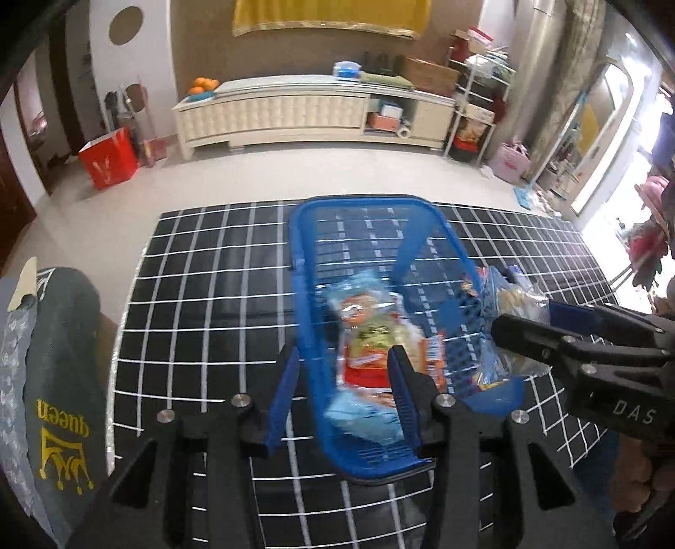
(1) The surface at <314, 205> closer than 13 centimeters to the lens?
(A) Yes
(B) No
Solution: B
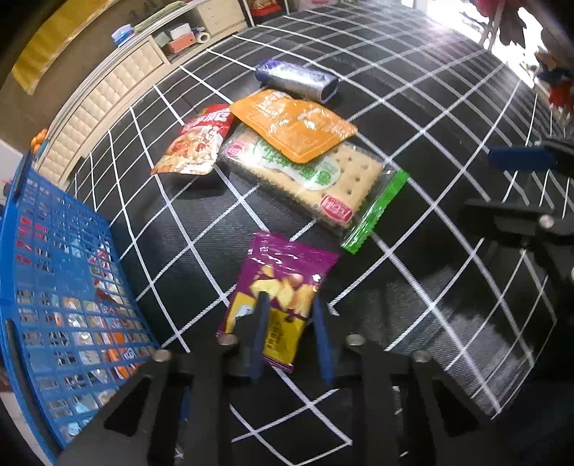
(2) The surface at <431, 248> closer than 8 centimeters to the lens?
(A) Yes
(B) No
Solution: B
